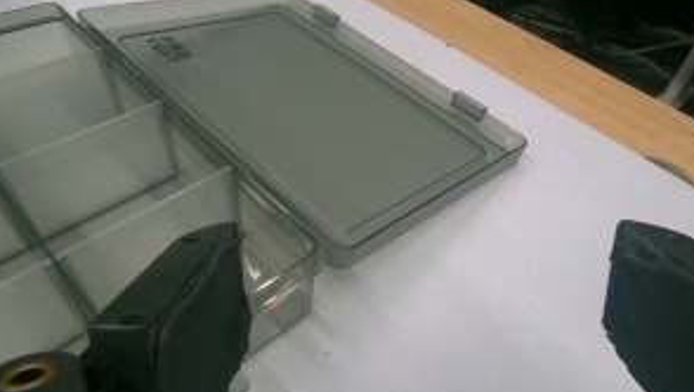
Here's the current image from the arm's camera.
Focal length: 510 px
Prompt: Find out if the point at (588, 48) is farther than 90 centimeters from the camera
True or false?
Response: True

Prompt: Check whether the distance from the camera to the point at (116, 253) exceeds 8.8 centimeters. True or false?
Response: True

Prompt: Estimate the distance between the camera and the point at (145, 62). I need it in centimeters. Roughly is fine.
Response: 27

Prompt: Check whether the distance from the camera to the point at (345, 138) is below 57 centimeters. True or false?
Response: True

